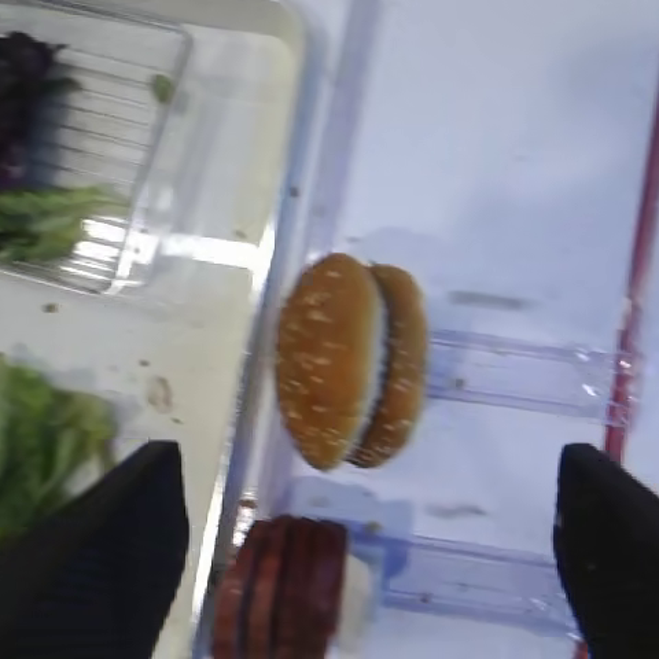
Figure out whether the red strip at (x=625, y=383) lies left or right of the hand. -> right
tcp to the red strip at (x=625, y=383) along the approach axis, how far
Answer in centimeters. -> 20.9
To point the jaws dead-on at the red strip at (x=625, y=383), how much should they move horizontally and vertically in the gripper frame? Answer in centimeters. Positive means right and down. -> (13.2, 8.9)
